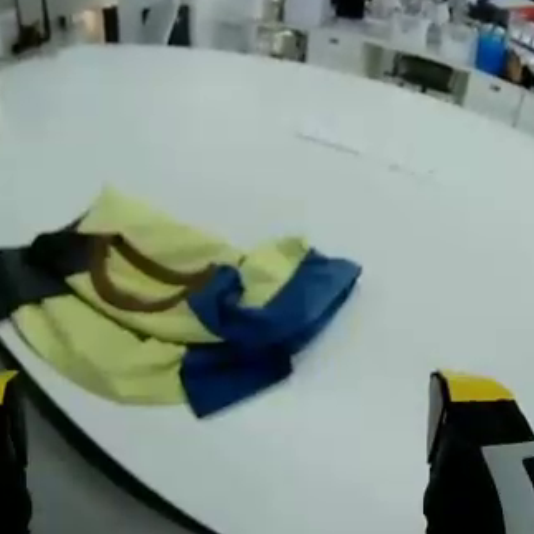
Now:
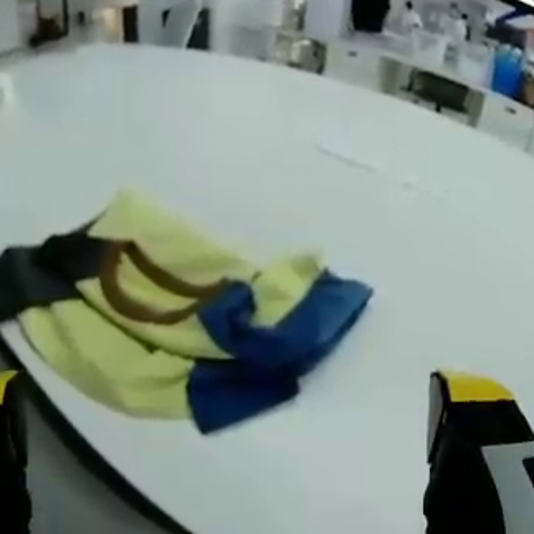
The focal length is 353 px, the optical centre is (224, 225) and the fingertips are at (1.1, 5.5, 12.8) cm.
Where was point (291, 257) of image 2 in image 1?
[277, 239]
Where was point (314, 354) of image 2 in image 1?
[304, 333]
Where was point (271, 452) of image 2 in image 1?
[267, 433]
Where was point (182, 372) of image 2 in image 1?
[174, 358]
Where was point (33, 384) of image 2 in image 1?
[30, 380]
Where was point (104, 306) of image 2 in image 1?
[96, 299]
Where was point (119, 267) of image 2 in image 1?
[108, 260]
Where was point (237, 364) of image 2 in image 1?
[227, 347]
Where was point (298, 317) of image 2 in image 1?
[285, 297]
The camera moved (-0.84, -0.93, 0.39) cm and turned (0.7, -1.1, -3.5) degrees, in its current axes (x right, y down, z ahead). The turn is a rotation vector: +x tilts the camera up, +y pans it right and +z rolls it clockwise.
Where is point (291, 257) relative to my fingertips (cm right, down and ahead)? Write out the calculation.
In image 1: (277, 239)
Lens distortion: small
Corrected for the turn = (277, 239) rotated by (-0.7, 1.1, 3.5) degrees = (283, 247)
Disparity in y = 247 - 257 = -10 px
Pixels from centre = 247 - 225 = 22 px
Depth = (focal length × move down - pixels from centre × move ahead) / disparity = (353 × (-0.93) - 22 × 0.39) / (-10) = (-328.29 - 8.58) / (-10) = -336.87 / (-10) = 33.7 cm
Right of the camera = (x - centre x) × depth / focal length = (291 - 224) × 33.7 / 353 = 6.4 cm
Down from the camera = (y - centre y) × depth / focal length = (257 - 225) × 33.7 / 353 = 3.1 cm
Offset = (right, down, depth) - fingertips = (6.4, 3.1, 33.7) - (1.1, 5.5, 12.8) = (5.3, -2.4, 20.9) cm
Is that point where the fingertips would close? no
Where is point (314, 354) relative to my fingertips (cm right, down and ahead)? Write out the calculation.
In image 1: (304, 333)
Lens distortion: too large to triangulate
Depth by eye ≈ 25.3 cm
Right of the camera ≈ 7.0 cm
Down from the camera ≈ 9.9 cm
Offset = (right, down, depth) - fingertips = (7.0, 9.9, 25.3) - (1.1, 5.5, 12.8) = (5.9, 4.4, 12.5) cm
Is that point where the fingertips would close? no
